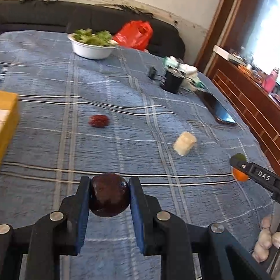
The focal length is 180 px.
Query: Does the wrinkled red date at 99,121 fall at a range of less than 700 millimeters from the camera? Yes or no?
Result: yes
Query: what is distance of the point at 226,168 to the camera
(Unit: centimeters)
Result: 32.7
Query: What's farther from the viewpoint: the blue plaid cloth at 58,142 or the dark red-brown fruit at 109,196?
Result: blue plaid cloth
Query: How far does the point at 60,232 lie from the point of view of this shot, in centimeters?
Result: 6.8
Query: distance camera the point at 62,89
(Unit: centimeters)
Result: 31.5
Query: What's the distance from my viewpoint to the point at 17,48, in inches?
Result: 15.3
